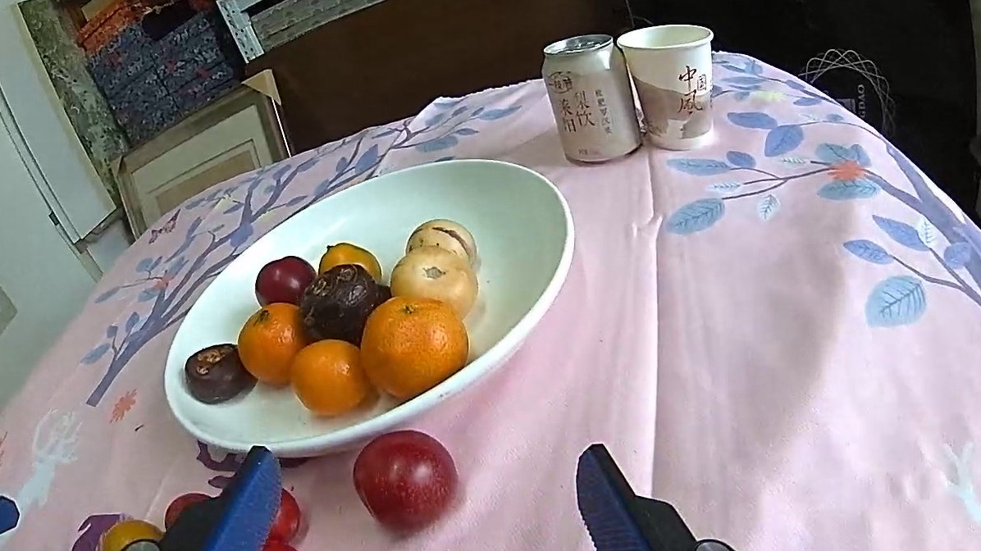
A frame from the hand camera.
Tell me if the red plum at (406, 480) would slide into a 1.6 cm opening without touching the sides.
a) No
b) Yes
a) No

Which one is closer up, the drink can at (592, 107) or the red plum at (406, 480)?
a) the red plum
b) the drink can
a) the red plum

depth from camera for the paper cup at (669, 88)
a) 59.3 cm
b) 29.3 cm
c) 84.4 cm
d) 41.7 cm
b) 29.3 cm

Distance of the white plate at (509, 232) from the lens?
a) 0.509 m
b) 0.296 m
b) 0.296 m

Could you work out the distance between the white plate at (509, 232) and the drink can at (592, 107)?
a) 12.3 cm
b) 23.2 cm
a) 12.3 cm

